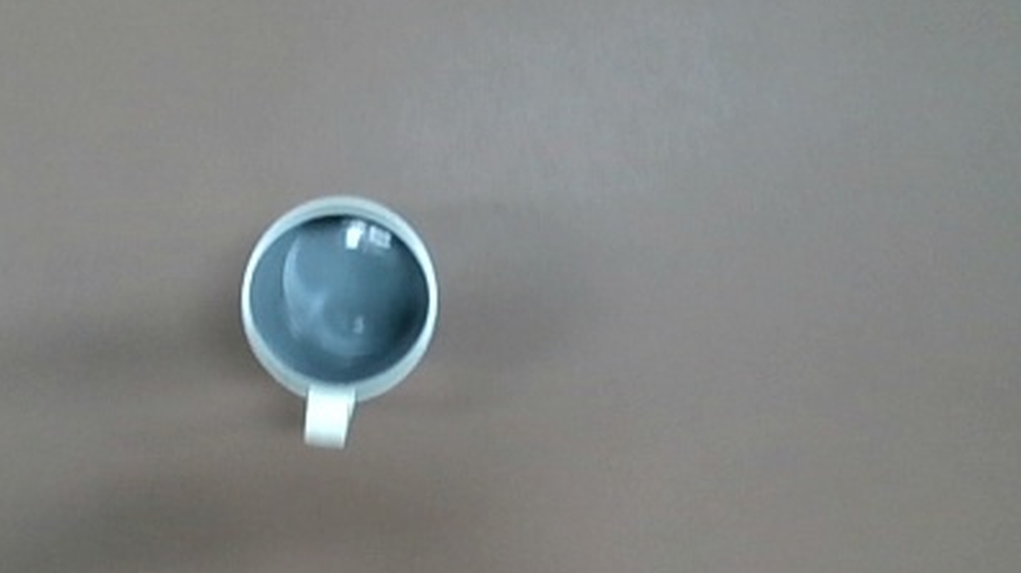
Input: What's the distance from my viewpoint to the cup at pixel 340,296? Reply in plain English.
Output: The camera sees the cup at pixel 340,296 at a depth of 488 mm.
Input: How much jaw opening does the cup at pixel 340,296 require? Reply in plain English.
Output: The true width of the cup at pixel 340,296 is 93 mm.
